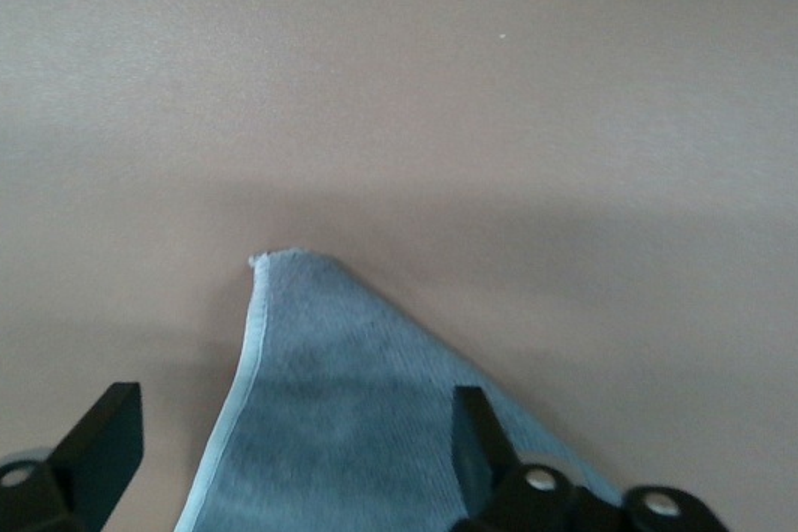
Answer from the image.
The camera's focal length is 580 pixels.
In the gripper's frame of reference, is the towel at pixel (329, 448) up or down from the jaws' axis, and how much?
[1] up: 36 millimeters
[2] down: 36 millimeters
[2] down: 36 millimeters
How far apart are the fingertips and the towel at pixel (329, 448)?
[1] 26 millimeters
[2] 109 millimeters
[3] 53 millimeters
[3] 53 millimeters
